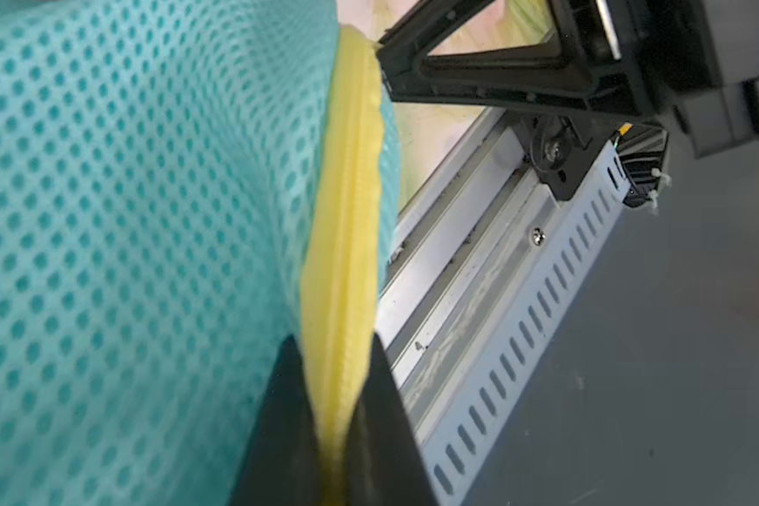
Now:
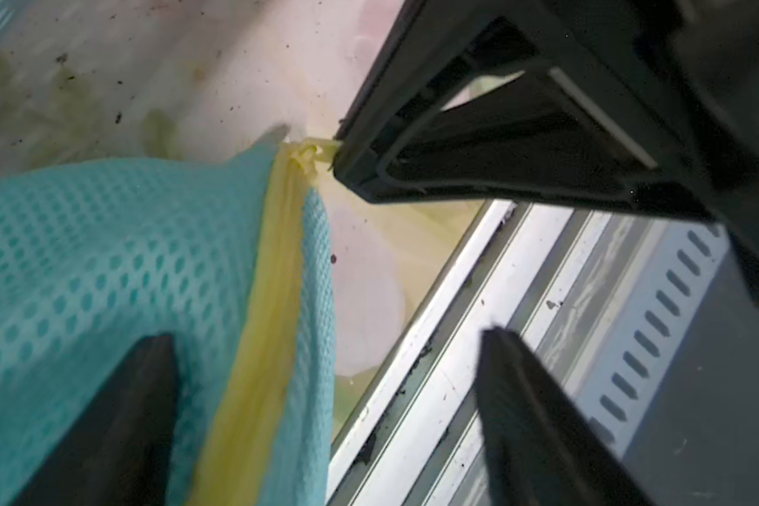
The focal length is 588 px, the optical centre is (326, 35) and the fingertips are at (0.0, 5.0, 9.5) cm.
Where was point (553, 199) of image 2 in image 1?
[533, 97]
